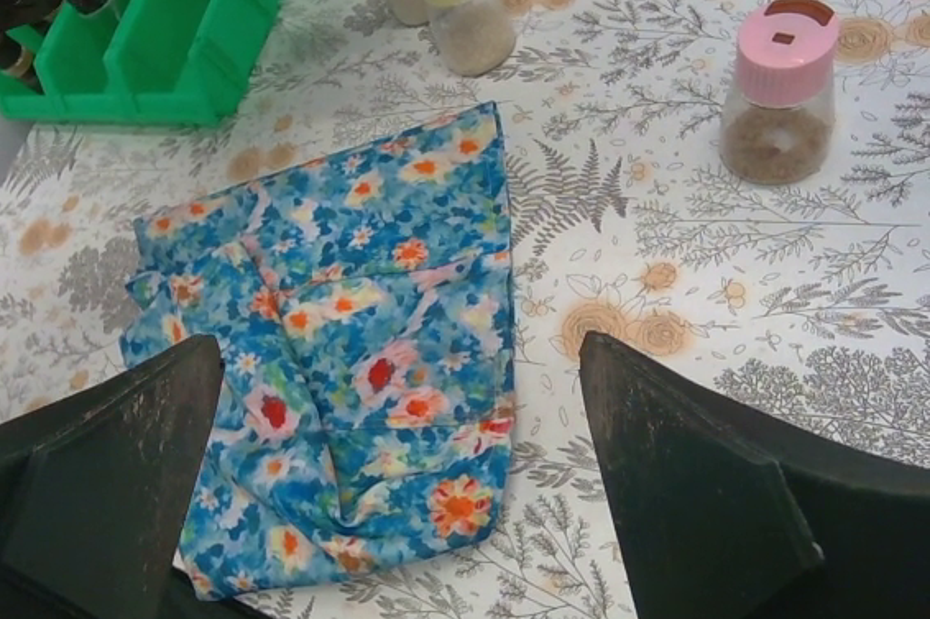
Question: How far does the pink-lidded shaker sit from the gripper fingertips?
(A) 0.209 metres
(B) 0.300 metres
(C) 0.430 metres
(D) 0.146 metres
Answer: B

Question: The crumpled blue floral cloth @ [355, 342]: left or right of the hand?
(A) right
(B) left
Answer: B

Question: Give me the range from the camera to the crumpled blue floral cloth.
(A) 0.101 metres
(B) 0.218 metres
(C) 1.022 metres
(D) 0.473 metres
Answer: D

